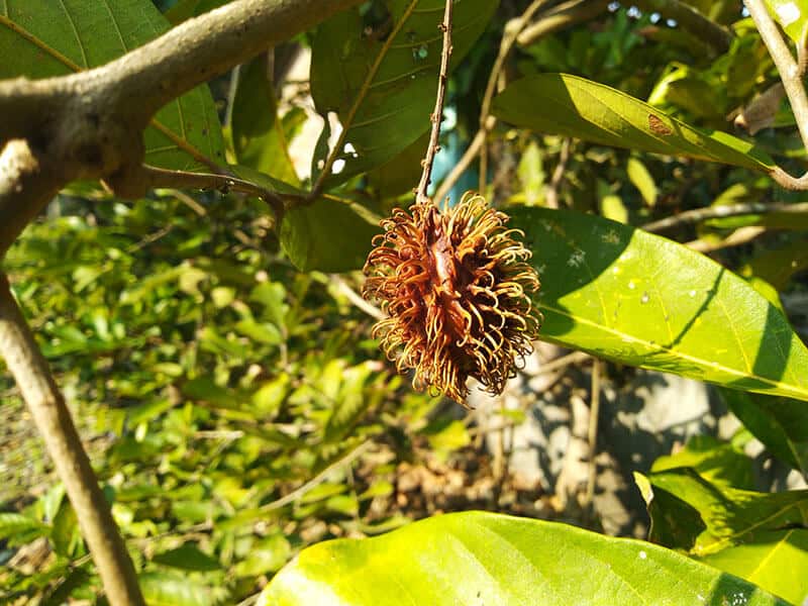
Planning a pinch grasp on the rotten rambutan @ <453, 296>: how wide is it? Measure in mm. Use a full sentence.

Width-wise, the rotten rambutan @ <453, 296> comes in at 53 mm.

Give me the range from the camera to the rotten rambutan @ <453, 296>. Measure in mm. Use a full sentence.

The rotten rambutan @ <453, 296> has a depth from the camera of 263 mm.

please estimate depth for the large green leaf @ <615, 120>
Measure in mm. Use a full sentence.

The camera depth at the large green leaf @ <615, 120> is 240 mm.

